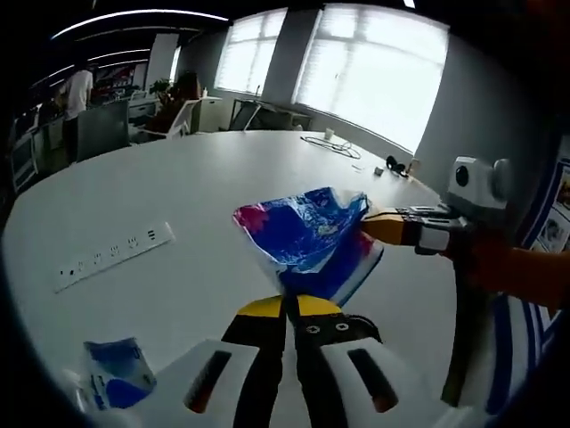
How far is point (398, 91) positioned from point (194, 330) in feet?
7.795

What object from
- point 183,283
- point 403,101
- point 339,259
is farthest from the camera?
point 403,101

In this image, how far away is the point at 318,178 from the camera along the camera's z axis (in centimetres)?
66.4

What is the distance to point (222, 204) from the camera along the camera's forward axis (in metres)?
0.408

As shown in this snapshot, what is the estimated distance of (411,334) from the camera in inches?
9.28

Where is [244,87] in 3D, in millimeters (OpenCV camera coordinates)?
(-857, -2339, 2893)

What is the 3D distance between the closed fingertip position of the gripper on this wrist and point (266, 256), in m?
0.024

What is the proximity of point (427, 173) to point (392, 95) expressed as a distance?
93.5cm

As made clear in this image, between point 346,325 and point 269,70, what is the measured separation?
10.650 ft

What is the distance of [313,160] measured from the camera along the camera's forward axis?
0.831 metres

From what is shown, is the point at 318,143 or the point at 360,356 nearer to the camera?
the point at 360,356

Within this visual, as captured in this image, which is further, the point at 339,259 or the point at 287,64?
the point at 287,64

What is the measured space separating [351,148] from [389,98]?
1033 millimetres

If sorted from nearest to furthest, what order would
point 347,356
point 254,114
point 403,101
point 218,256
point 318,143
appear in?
point 347,356 → point 218,256 → point 254,114 → point 318,143 → point 403,101

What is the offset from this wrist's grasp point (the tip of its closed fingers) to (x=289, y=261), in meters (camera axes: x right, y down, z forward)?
(0.002, -0.016, 0.003)

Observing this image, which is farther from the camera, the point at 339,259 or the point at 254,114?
the point at 254,114

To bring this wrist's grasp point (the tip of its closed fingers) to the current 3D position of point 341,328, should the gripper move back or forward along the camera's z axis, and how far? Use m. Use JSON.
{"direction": "back", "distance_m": 0.055}

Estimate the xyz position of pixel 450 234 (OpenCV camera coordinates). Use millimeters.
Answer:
(156, 22, 133)

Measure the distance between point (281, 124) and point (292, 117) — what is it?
172 millimetres

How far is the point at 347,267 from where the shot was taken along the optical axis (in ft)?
0.478

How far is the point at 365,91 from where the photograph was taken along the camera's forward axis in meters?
1.739

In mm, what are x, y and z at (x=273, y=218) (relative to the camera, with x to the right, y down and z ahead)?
(-13, 4, 150)

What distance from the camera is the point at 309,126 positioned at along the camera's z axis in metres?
2.289

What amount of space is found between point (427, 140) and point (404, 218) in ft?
6.391

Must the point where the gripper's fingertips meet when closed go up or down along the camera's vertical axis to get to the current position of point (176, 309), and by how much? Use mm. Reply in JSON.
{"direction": "down", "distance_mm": 82}

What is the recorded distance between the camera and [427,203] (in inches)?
33.91

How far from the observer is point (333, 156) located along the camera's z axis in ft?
3.236
